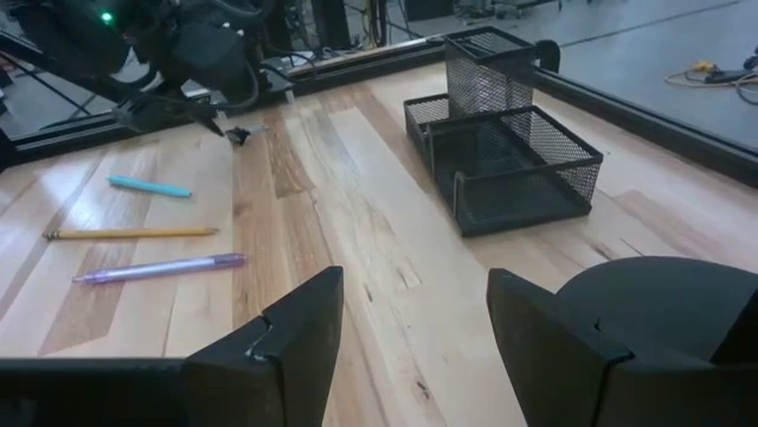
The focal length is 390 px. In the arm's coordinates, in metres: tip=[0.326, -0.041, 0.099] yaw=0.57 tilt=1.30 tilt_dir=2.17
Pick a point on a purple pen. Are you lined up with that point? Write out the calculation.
Purple pen: at (230, 260)
Where the gripper would land if lowered straight down: below the picture
Gap right in the picture ~ -0.144 m
Gap up in the picture ~ 0.150 m
Picture right, in the arm's axes = (cos(yaw), sin(yaw)) = (cos(0.57), sin(0.57)) = (0.842, 0.540)
Picture up, in the arm's axes = (-sin(yaw), cos(yaw)) = (-0.540, 0.842)
Move = gap right * picture right + gap up * picture up = -0.144 * (0.842, 0.540) + 0.150 * (-0.540, 0.842) = (-0.202, 0.049) m
New position = tip + move = (0.326, -0.041) + (-0.202, 0.049) = (0.124, 0.008) m
Distance to move = sqrt((-0.202)**2 + 0.049**2) = 0.208 m
Lined up (within 0.02 m)? 0.208 >= 0.02, so no
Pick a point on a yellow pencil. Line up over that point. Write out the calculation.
Yellow pencil: at (62, 235)
Where the gripper would land if lowered straight down: below the picture
Gap right in the picture ~ -0.340 m
Gap up in the picture ~ 0.215 m
Picture right, in the arm's axes = (cos(yaw), sin(yaw)) = (cos(0.57), sin(0.57)) = (0.842, 0.540)
Picture up, in the arm's axes = (-sin(yaw), cos(yaw)) = (-0.540, 0.842)
Move = gap right * picture right + gap up * picture up = -0.340 * (0.842, 0.540) + 0.215 * (-0.540, 0.842) = (-0.402, -0.003) m
New position = tip + move = (0.326, -0.041) + (-0.402, -0.003) = (-0.076, -0.044) m
Distance to move = sqrt((-0.402)**2 + (-0.003)**2) = 0.402 m
Lined up before the move (within 0.02 m)? 0.402 >= 0.02, so no
